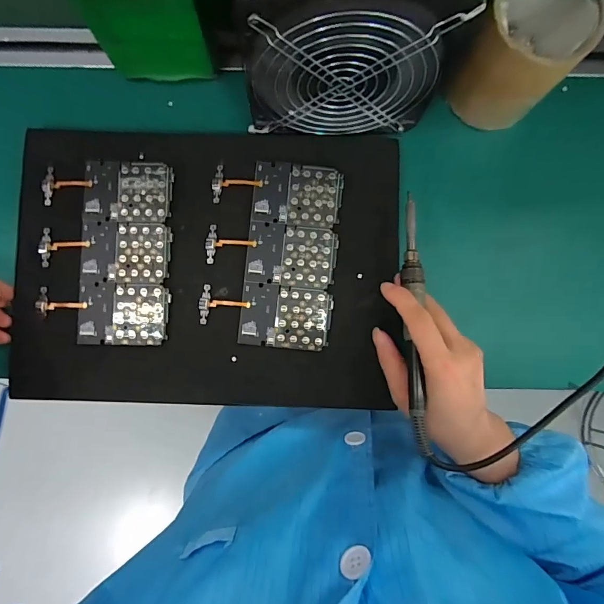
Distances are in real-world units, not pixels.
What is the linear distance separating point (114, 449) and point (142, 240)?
1.499ft

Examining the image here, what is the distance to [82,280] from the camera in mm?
335

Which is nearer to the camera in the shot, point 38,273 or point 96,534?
point 38,273

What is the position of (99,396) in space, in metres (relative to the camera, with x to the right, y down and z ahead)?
(-0.179, 0.084, 0.326)

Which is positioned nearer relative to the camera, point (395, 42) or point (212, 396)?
point (395, 42)

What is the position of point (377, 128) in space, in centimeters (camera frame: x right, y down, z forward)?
(7.0, -16.2, 36.1)

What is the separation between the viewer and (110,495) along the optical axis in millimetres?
604

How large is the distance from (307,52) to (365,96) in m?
0.066

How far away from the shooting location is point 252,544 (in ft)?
0.792

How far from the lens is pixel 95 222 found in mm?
339

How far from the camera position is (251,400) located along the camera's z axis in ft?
1.097

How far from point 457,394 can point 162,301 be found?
10.13 inches

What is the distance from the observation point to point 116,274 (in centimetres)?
33.7

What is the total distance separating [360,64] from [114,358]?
1.007ft

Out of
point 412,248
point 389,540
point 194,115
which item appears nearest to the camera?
point 389,540

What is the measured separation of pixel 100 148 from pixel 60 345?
183mm

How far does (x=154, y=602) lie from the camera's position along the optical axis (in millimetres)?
213

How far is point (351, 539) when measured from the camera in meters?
0.242

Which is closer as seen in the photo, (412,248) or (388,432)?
(412,248)

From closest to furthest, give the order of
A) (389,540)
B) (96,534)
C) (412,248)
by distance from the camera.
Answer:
(389,540) < (412,248) < (96,534)

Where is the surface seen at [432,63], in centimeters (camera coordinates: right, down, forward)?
(9.0, -16.6, 27.1)

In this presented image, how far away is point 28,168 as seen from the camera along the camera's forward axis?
0.342 metres

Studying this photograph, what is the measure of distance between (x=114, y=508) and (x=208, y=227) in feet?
1.734
